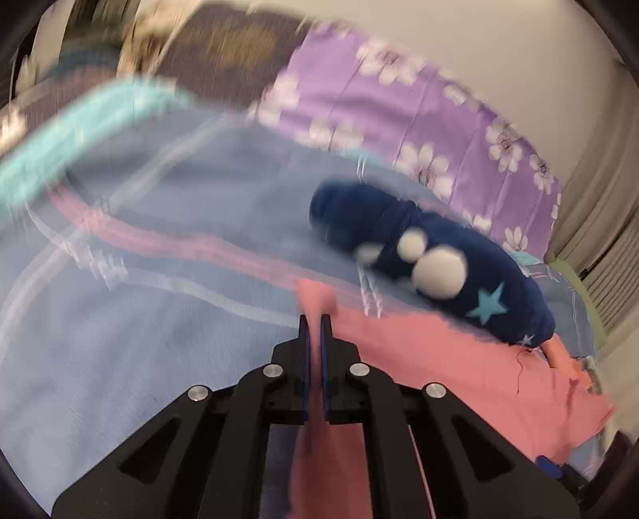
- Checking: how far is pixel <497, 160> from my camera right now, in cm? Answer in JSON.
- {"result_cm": 75.0}
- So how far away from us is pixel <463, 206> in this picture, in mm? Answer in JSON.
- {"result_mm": 775}
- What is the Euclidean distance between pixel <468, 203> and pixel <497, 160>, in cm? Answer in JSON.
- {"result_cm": 26.5}
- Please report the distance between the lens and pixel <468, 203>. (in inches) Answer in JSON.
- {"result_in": 30.6}
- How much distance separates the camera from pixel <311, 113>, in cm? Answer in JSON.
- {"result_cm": 67.9}
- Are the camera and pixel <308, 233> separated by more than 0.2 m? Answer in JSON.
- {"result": true}
